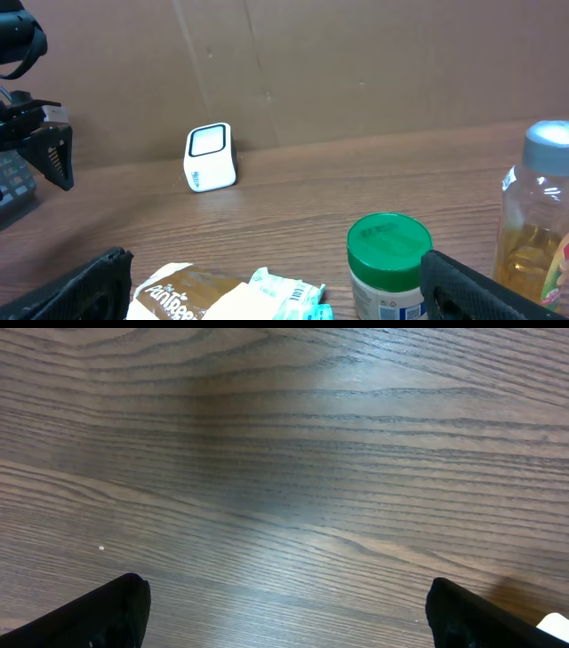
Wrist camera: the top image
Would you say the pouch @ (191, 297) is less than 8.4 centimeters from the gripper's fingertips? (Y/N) N
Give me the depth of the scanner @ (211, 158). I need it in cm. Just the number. 51.9
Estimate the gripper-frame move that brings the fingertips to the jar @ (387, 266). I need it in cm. right by 7.4, then down by 8.2, then forward by 8.1
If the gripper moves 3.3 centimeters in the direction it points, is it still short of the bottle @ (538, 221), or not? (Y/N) Y
